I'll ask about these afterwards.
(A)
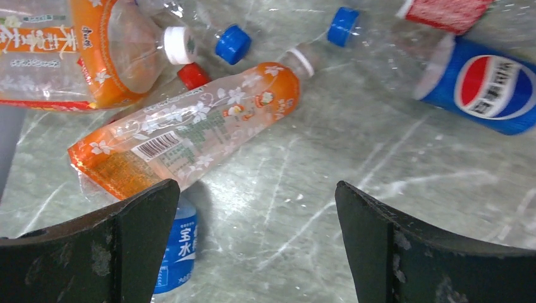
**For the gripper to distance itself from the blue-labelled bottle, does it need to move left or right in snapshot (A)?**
left

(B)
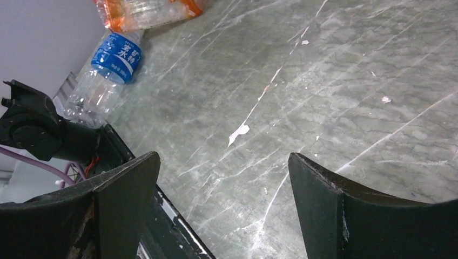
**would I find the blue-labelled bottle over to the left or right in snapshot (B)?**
left

